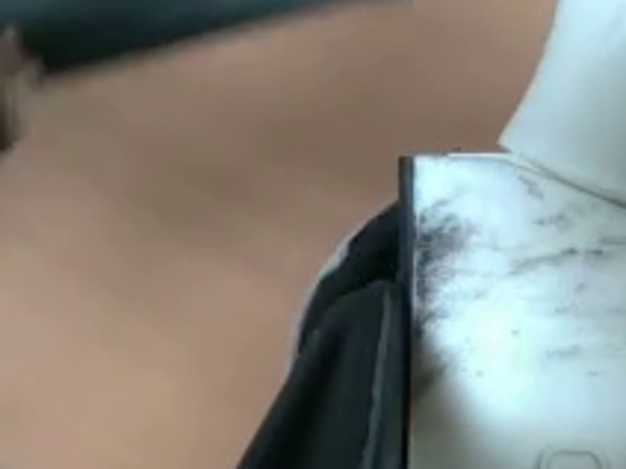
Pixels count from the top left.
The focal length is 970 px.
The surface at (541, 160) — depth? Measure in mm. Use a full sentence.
In camera coordinates, the surface at (541, 160) has a depth of 120 mm.
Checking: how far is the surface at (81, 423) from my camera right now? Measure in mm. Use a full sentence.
The surface at (81, 423) is at a depth of 538 mm.
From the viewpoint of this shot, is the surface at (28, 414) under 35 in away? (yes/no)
yes
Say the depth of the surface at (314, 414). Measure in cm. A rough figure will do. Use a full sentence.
From the viewpoint of this photo, the surface at (314, 414) is 11 cm away.
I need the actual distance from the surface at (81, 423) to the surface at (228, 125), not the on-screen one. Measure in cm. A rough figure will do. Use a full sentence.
The distance from the surface at (81, 423) to the surface at (228, 125) is 22 cm.
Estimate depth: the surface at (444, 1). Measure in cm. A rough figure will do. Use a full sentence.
From the lens, the surface at (444, 1) is about 68 cm away.
